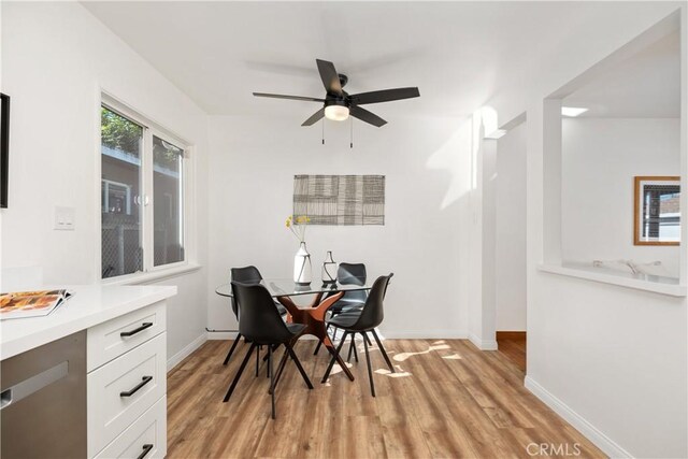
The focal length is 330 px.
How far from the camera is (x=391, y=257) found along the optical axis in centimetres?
387

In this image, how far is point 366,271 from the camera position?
3762mm

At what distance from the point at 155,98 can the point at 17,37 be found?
1.21m

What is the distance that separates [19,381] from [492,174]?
3.77 metres

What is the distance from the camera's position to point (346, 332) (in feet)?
8.79

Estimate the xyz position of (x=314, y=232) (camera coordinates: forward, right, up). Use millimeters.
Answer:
(3838, -348, -38)

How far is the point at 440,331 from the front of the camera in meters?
3.85

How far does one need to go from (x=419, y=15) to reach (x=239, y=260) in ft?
9.87

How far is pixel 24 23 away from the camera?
5.21 feet

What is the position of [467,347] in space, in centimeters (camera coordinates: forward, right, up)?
(355, 134, -129)

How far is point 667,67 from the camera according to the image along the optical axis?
2.54m

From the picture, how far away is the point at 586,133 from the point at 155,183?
469 cm

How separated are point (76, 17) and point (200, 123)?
5.63 feet

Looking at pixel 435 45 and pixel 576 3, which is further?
pixel 435 45

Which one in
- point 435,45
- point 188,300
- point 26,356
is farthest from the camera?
point 188,300

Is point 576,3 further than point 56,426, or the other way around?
point 576,3

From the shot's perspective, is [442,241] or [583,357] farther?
[442,241]

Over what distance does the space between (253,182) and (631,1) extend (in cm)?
341

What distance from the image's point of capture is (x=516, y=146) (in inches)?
153

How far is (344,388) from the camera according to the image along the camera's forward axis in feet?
8.45

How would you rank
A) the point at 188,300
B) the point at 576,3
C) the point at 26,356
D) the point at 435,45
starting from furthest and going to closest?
the point at 188,300 > the point at 435,45 > the point at 576,3 > the point at 26,356

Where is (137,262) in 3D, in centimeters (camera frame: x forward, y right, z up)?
(270, -172, -28)

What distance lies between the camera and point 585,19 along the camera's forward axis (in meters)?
1.99
